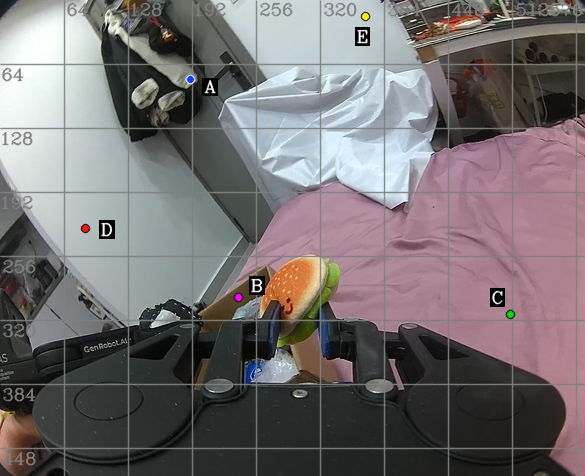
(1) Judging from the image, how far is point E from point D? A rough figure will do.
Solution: 148 cm.
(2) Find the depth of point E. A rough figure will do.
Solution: 69 cm.
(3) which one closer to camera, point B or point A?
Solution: Point B.
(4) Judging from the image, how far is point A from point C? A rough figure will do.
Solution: 136 cm.
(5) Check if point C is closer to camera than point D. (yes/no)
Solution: Yes.
